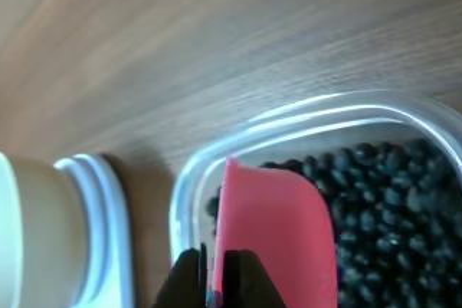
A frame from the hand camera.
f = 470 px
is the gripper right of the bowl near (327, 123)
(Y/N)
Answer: N.
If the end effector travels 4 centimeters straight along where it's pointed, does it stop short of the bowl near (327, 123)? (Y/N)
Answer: Y.
